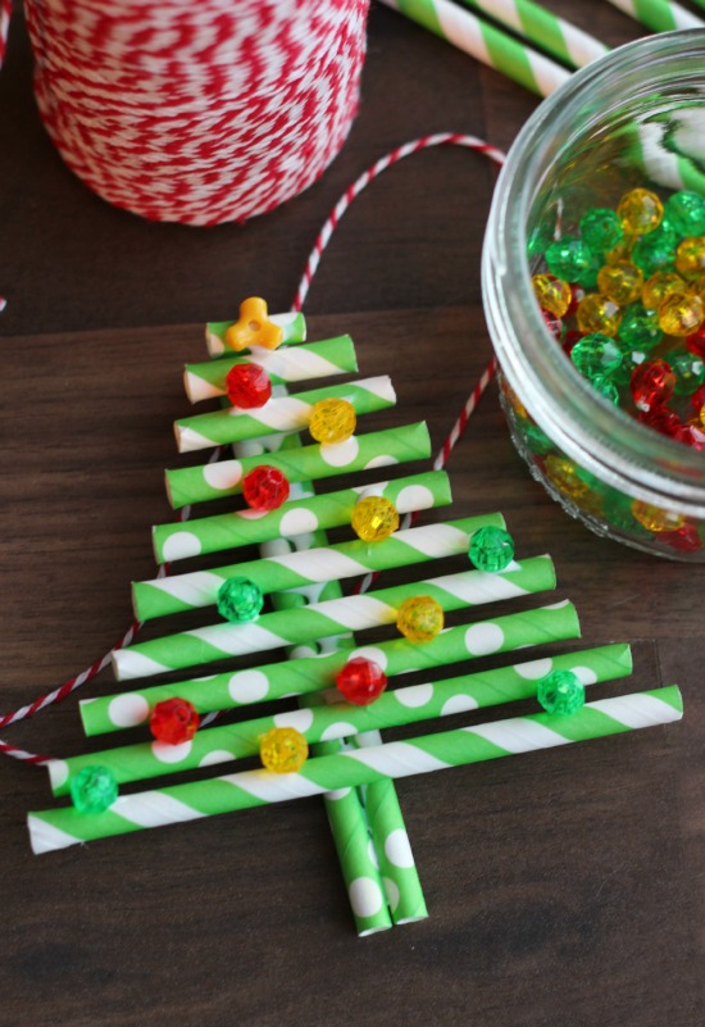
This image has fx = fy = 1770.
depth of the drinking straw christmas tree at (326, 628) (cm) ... 29.9
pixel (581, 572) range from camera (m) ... 0.314
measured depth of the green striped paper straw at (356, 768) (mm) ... 294
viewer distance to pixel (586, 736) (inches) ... 11.8
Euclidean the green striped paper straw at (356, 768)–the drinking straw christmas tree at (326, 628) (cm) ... 2.4
